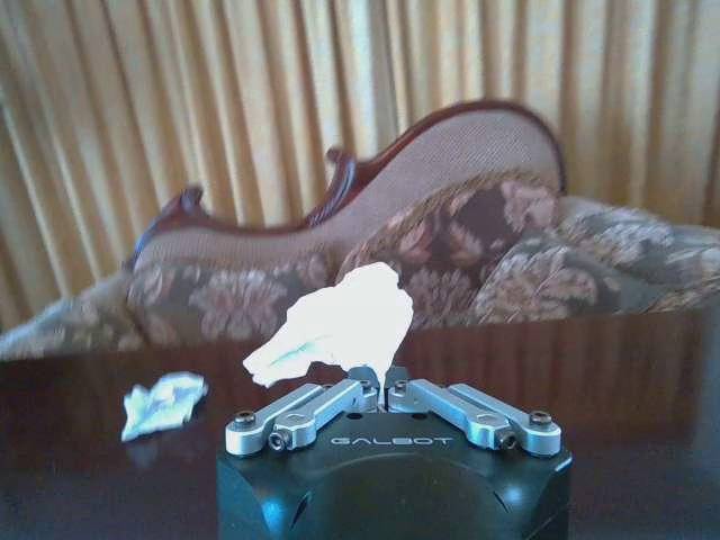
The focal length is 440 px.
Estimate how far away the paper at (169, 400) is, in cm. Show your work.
Physical size ≈ 6.8 cm
Opposite edges: (126, 413), (206, 390)
Size in the image = √((206 - 126)² + (413 - 390)²) = 83 px
Distance = focal length · physical size / size in the image = 440 · 6.8 / 83 = 36.0 cm
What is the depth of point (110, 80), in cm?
205.5
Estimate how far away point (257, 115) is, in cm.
206.4
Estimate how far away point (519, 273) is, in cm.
101.0
